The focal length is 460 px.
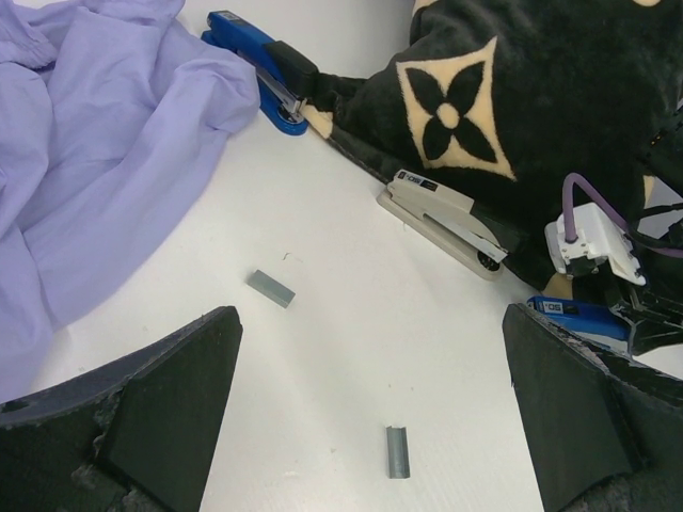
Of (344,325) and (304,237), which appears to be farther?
(304,237)

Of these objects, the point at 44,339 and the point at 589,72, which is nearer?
the point at 44,339

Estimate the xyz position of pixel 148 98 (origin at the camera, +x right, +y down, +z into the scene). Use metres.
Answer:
(-0.153, -0.126, 0.379)

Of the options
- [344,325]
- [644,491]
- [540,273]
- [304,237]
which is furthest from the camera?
[540,273]

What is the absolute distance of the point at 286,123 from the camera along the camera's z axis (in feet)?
1.558

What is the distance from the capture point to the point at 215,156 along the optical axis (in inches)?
16.12

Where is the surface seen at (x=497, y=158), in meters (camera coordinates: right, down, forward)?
(0.151, -0.094, 0.433)

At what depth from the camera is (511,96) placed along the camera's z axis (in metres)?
0.412

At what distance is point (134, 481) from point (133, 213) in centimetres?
27.1

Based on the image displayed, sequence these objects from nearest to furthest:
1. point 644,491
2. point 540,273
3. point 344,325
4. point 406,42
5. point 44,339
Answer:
point 644,491, point 44,339, point 344,325, point 540,273, point 406,42

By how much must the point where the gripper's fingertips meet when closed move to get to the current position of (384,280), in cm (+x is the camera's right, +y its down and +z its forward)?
(3.1, 0.3, 27.5)

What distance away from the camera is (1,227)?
11.17 inches

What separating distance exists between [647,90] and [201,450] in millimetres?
483

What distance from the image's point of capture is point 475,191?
46.3 cm

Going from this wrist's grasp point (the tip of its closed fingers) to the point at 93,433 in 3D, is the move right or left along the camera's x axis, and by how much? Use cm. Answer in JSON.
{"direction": "left", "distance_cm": 4.9}

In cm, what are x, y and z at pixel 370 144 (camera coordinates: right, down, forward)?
(3.3, -12.0, 49.7)

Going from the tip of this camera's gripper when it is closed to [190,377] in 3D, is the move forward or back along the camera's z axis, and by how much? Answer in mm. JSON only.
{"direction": "back", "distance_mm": 38}

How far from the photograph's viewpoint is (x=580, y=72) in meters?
0.405

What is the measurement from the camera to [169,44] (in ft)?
1.440

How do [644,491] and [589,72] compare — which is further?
[589,72]

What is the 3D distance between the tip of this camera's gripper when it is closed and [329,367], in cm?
22.1

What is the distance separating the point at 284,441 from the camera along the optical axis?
0.318m

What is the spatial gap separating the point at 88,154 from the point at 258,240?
0.139 metres

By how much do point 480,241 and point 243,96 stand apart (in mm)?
261

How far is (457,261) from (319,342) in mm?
185

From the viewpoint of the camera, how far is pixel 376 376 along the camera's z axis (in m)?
0.369

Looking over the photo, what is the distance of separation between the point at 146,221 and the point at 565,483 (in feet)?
1.033
